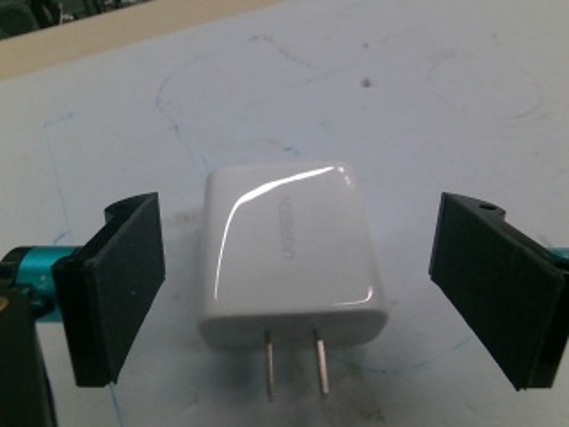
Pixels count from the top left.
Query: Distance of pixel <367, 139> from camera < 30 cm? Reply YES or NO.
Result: YES
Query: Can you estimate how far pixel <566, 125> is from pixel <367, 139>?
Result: Around 8.7 cm, point to point.
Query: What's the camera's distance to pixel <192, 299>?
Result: It's roughly 12.2 cm from the lens.
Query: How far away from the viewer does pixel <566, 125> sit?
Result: Close to 17.3 cm.
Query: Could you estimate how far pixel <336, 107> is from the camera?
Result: That's 17.9 cm.
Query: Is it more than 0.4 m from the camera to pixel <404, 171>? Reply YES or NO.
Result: NO
